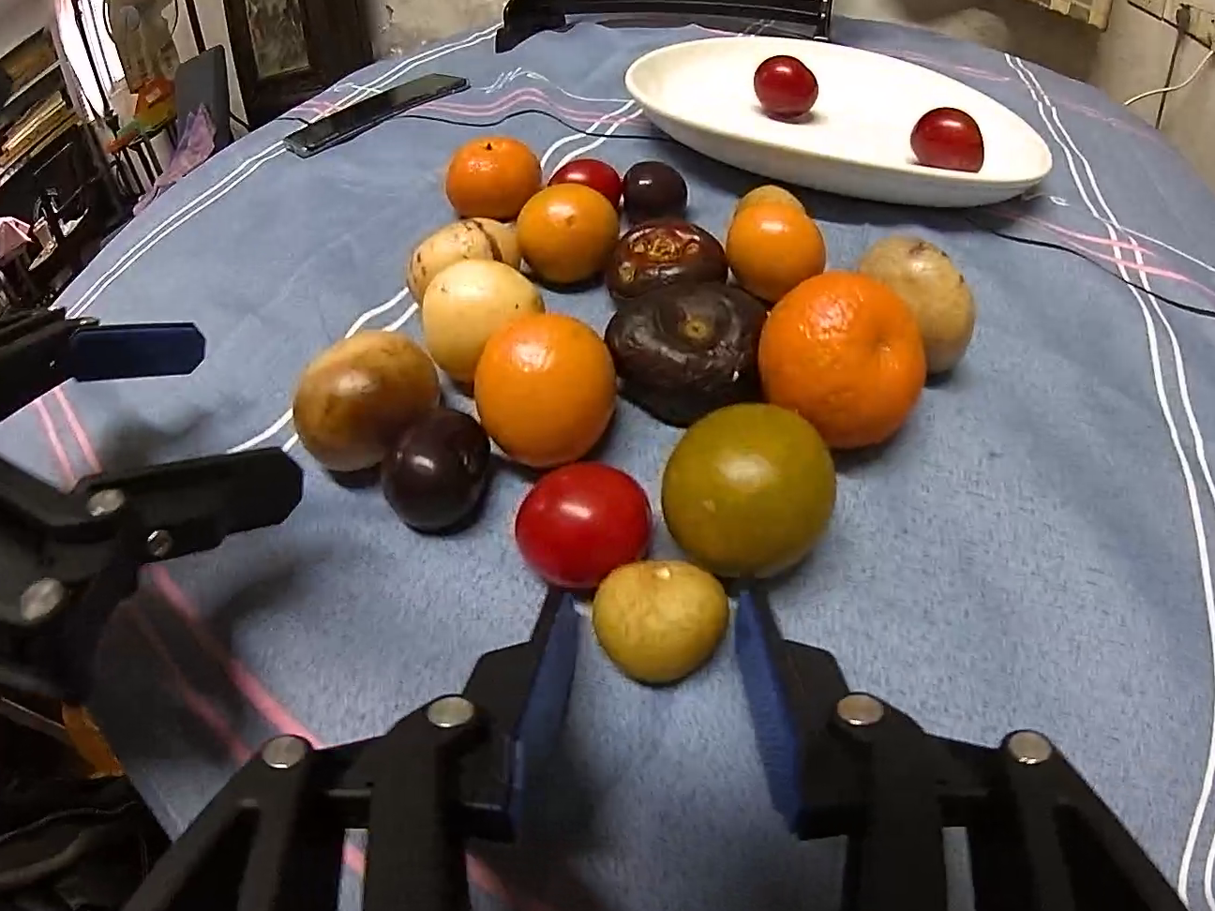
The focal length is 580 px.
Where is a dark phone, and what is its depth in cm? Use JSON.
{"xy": [375, 109], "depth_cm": 37.2}
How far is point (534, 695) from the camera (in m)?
0.085
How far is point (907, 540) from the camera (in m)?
0.137
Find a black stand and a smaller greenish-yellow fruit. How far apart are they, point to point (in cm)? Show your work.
Black stand: pixel (536, 7), depth ≈ 51.2 cm
Smaller greenish-yellow fruit: pixel (656, 612), depth ≈ 10.6 cm
Gap across the image ≈ 57.0 cm
Depth gap = 51.2 - 10.6 = 40.6 cm
Distance = √(gap across the image² + depth gap²) = √(57.0² + 40.6²) = 70.0 cm
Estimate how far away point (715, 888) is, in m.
0.089
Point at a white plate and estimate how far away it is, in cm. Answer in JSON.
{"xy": [823, 155], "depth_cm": 20.5}
